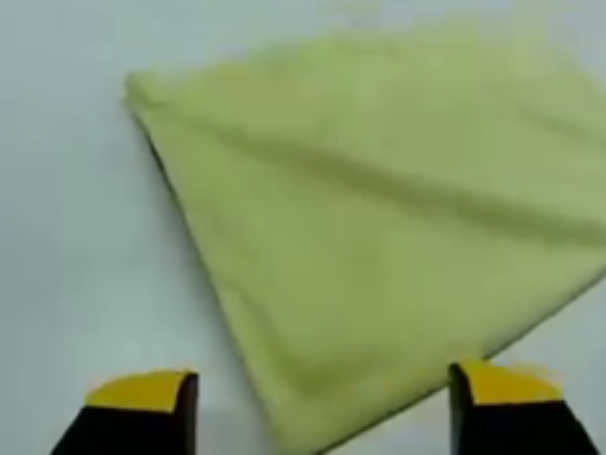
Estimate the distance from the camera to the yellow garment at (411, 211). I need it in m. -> 0.209
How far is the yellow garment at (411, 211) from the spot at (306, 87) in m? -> 0.098
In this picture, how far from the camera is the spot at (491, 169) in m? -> 0.235
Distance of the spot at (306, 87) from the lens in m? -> 0.247
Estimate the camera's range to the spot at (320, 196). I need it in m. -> 0.205
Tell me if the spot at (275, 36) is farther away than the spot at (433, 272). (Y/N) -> Y
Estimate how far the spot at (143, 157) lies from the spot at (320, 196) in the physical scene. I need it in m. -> 0.091
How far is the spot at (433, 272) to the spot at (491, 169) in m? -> 0.086
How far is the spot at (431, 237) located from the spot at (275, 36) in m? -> 0.180
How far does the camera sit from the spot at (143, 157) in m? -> 0.209
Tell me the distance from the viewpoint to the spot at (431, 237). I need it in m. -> 0.201
